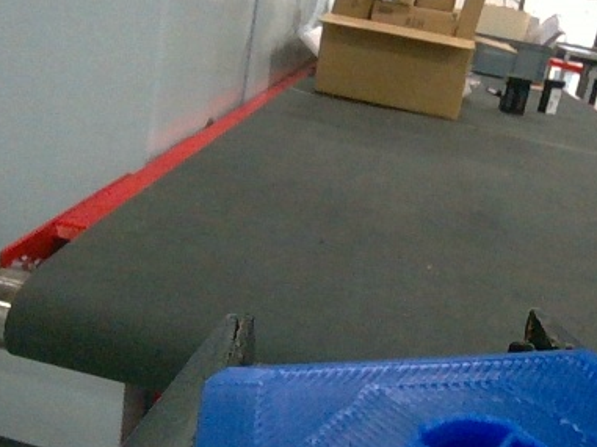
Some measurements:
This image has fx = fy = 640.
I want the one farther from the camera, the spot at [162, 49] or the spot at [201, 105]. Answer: the spot at [201, 105]
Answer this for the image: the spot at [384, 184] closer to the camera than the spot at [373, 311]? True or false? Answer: false
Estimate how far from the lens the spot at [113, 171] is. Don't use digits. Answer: one hundred twelve centimetres
